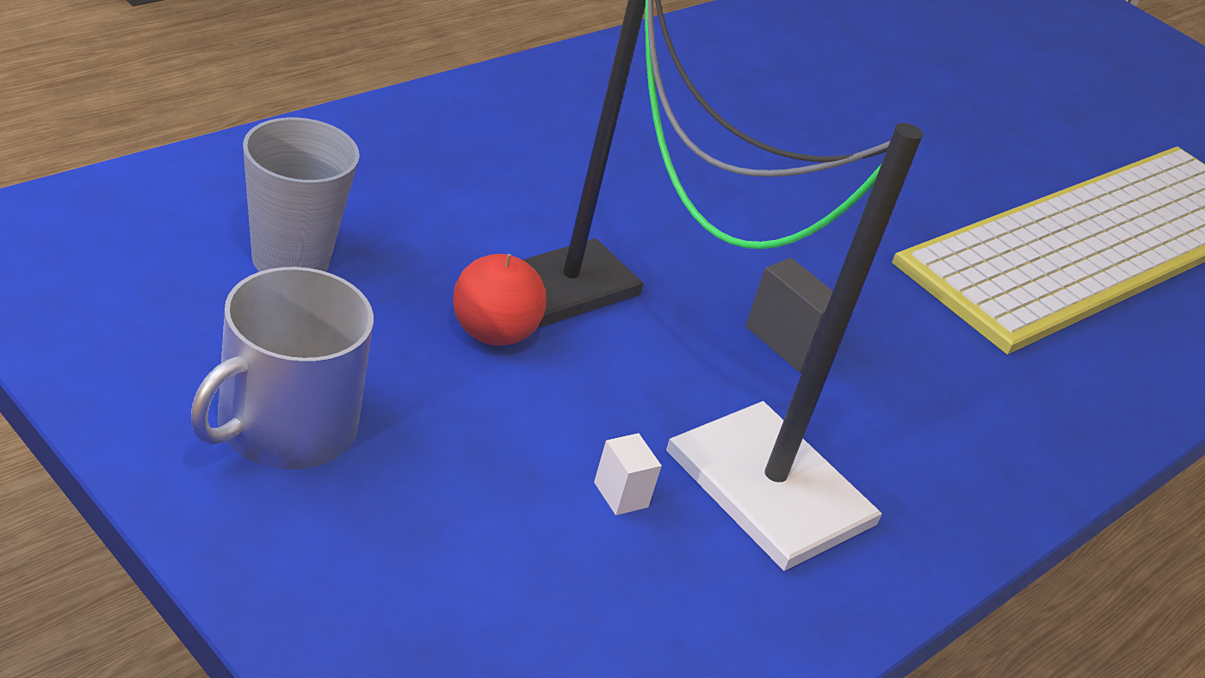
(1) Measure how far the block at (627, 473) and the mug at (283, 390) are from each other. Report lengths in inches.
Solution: My estimate is 8.8 inches.
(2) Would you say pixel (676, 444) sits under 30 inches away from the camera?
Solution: No.
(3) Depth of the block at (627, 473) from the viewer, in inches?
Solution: I'd say 39.1 inches.
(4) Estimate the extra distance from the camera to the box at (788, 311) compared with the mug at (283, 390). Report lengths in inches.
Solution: About 8.4 inches further away.
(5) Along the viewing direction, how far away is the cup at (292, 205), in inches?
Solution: The cup at (292, 205) sits about 42.3 inches away.
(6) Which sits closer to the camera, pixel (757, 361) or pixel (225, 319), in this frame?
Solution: That would be pixel (225, 319).
